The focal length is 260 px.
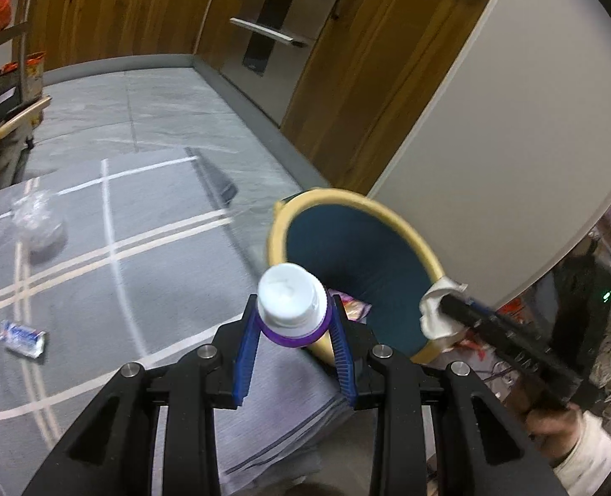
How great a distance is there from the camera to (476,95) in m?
0.263

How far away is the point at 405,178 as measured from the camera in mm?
403

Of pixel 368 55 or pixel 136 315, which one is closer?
pixel 136 315

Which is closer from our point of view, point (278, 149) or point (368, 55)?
point (368, 55)

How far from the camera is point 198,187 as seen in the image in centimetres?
31.0

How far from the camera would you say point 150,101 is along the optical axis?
0.829 metres

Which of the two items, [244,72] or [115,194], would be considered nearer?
[115,194]

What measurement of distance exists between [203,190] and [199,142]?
57.2 cm

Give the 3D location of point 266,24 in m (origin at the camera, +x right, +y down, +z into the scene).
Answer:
(-0.130, -0.800, 0.661)

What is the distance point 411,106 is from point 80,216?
1.939ft

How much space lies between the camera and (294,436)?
0.180m

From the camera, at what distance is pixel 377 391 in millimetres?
66

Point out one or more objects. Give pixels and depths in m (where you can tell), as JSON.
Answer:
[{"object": "small blue-white packet", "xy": [22, 338]}, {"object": "purple spray bottle", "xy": [293, 307], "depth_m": 0.092}]

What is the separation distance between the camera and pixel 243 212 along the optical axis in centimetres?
63.7

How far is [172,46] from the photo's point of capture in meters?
1.023

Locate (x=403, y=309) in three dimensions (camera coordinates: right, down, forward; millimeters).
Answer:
(157, 98, 384)

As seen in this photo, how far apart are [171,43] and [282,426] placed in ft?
5.754

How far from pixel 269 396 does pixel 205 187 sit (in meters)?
0.259
